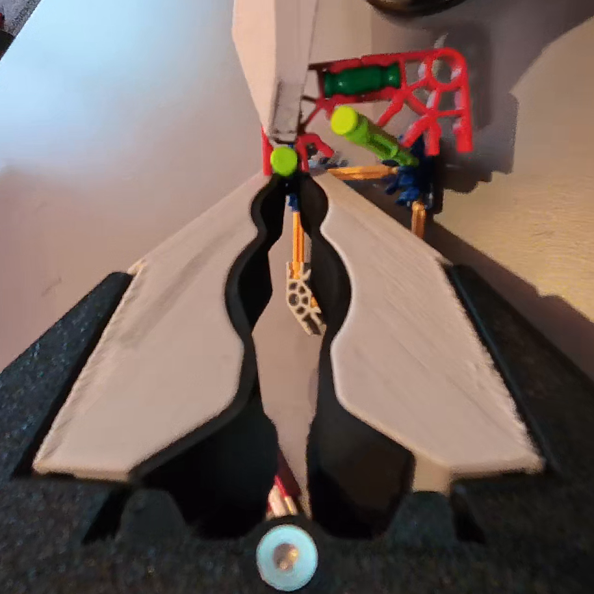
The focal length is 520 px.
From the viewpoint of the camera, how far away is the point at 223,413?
0.237 ft

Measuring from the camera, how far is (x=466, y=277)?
93 mm

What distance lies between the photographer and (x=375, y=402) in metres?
0.074

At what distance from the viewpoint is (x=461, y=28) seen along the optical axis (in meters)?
0.138

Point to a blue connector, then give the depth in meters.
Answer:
(406, 184), 0.134 meters

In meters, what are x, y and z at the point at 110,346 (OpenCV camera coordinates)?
(-0.028, 0.007, 0.082)

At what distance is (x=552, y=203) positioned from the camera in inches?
4.80

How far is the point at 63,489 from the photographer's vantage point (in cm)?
6.5

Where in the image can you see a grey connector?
(305, 305)

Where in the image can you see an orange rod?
[298, 234]

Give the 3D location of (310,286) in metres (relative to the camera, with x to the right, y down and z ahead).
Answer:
(0.004, -0.005, 0.153)

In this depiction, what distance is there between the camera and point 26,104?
11.81 inches

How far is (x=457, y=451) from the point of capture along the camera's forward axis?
0.224ft
